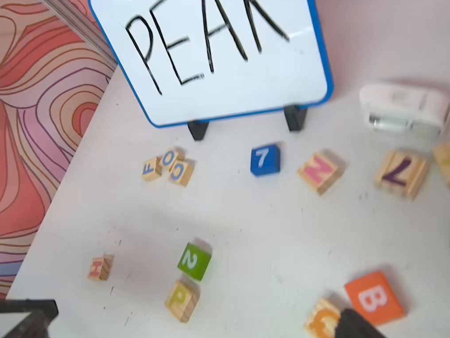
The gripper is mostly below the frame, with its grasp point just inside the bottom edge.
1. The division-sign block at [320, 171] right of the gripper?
yes
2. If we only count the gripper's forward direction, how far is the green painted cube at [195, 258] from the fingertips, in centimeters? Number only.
19.7
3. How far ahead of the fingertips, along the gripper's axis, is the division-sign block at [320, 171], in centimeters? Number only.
20.1
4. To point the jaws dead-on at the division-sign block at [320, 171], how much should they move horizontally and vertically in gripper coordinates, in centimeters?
12.4 right; 5.8 down
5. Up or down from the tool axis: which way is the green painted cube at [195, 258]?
down
